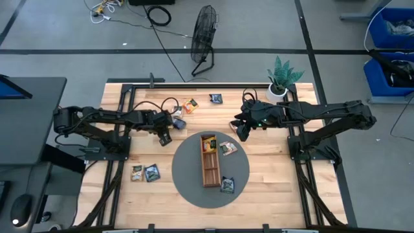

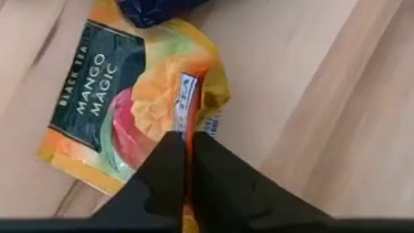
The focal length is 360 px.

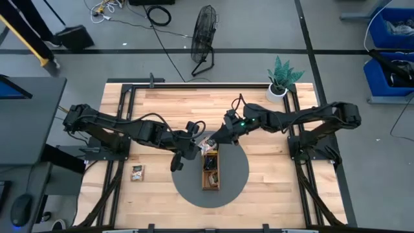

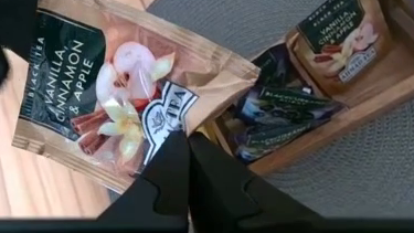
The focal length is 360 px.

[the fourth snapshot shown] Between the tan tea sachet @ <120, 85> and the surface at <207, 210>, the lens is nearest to the surface at <207, 210>.
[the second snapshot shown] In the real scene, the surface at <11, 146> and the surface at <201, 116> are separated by 7.5 centimeters, point to point.
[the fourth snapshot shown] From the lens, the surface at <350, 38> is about 24.7 centimeters away.
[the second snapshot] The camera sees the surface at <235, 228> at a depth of 6.5 centimeters.
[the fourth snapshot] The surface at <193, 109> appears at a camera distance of 10.8 centimeters.
